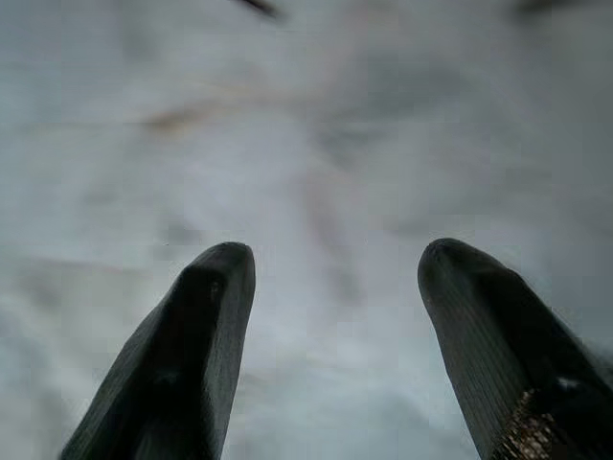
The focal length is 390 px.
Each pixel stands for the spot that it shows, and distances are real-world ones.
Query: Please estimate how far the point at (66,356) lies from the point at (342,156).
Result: 34.2 in
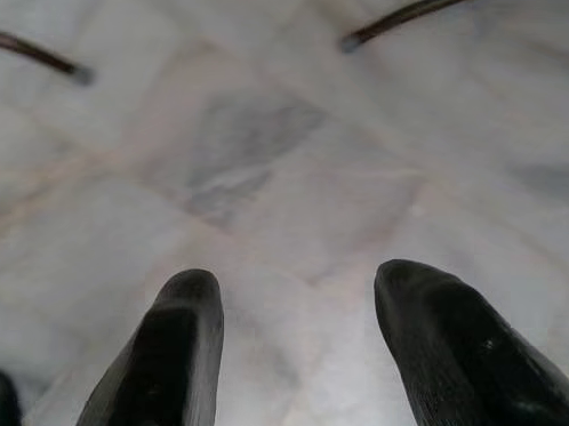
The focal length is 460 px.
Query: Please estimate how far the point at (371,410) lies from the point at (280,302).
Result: 7.9 in
